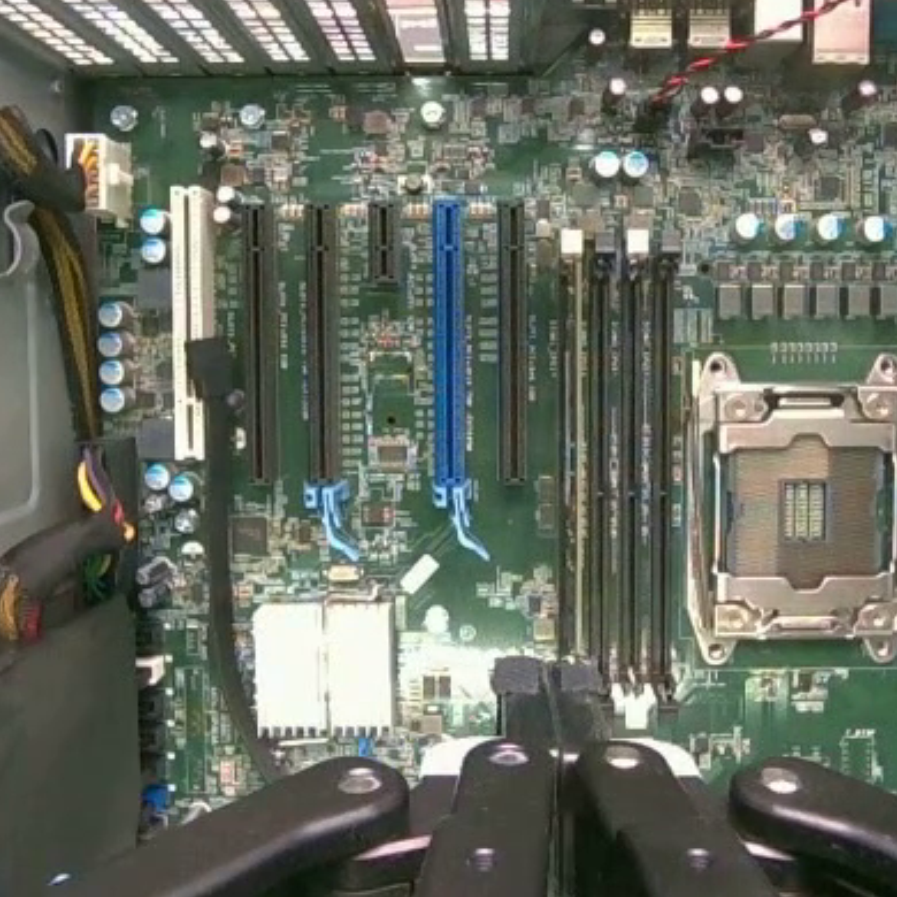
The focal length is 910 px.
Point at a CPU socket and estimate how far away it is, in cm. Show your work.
Position in the image: (799, 472)
Edges: (803, 385), (803, 638)
Size in pixels = 638 - 385 = 253 px
True size ~ 8.4 cm
Depth = focal length * true size / size in pixels = 910 * 8.4 / 253 = 30.2 cm
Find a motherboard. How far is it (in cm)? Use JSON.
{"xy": [585, 341], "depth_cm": 29.7}
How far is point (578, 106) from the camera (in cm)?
29.5
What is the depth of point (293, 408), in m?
0.30
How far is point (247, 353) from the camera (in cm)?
29.0
